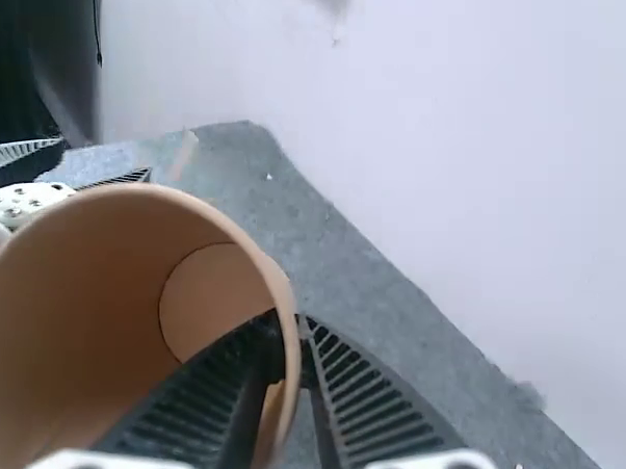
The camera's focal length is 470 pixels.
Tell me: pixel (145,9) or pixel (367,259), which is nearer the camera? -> Pixel (367,259).
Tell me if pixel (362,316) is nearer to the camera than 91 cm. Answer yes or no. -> Yes.
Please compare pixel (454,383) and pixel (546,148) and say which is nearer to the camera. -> Pixel (546,148).
